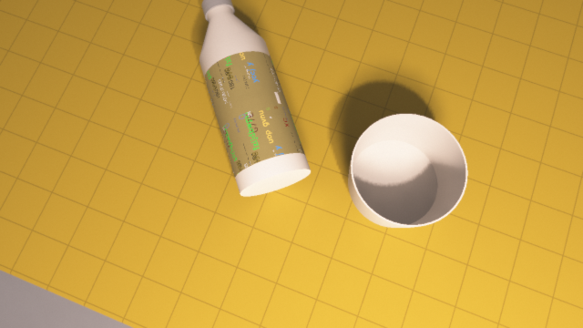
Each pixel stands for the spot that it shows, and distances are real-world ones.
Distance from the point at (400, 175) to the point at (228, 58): 19.5 cm
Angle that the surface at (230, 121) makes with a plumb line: 52 deg
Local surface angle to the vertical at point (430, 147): 5 deg
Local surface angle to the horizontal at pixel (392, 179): 0 deg
